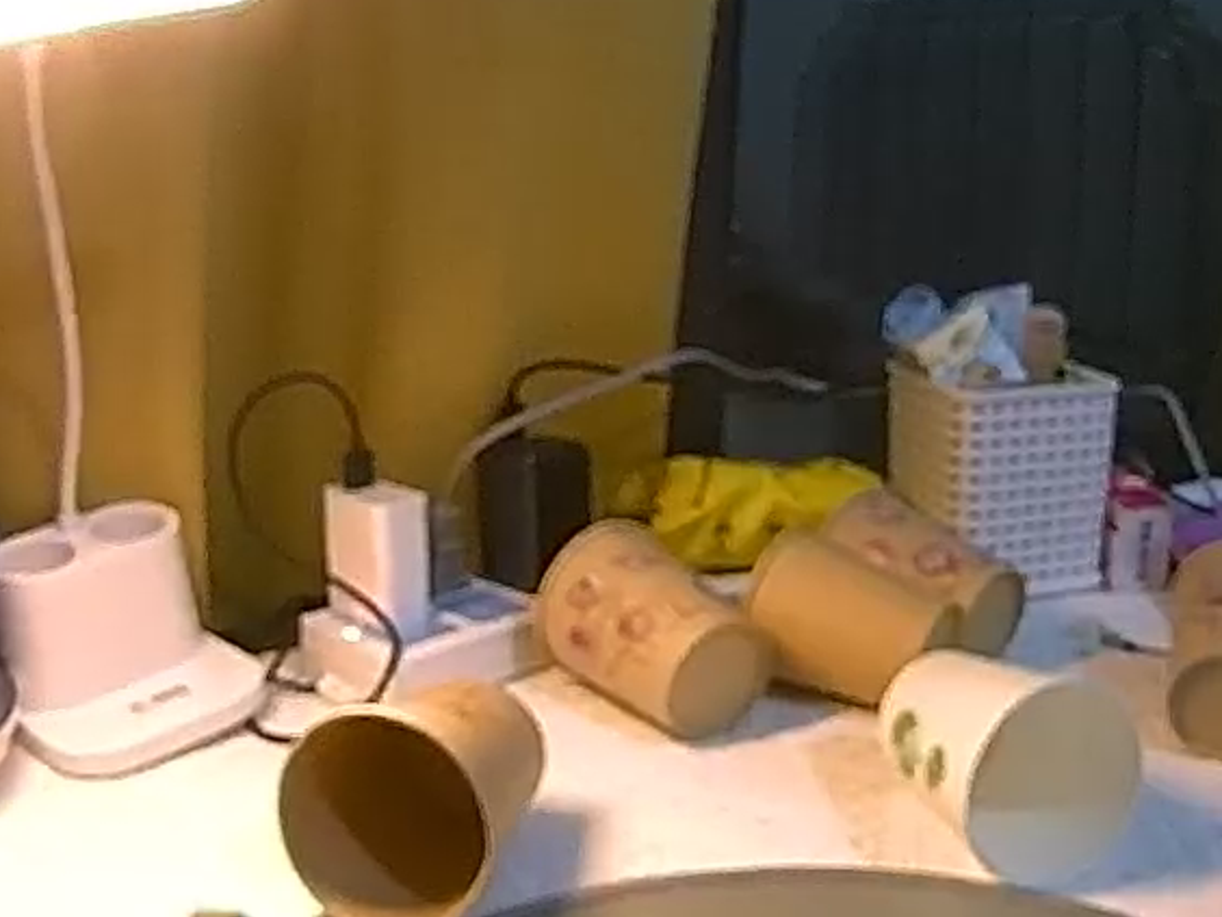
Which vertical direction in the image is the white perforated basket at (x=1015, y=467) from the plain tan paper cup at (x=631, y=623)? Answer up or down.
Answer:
Up.
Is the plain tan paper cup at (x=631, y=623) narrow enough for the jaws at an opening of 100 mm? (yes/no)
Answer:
Yes.
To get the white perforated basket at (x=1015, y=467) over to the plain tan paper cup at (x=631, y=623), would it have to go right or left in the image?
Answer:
Left.
